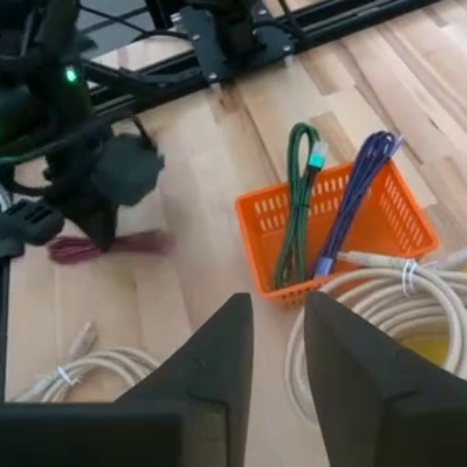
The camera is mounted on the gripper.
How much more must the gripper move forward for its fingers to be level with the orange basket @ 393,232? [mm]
approx. 305 millimeters
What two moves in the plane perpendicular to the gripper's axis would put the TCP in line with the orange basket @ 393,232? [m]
0.138 meters to the right, 0.092 meters down
